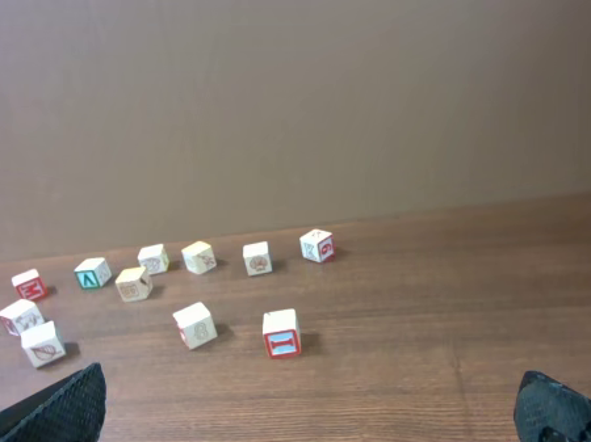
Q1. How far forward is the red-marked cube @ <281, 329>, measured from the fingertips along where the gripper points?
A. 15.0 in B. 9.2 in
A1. B

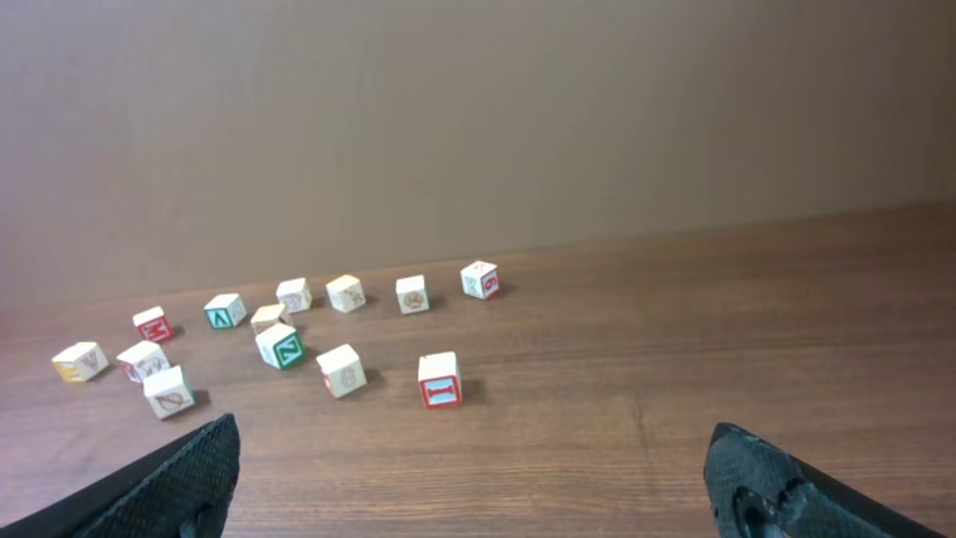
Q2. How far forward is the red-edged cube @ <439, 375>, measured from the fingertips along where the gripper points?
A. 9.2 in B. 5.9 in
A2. A

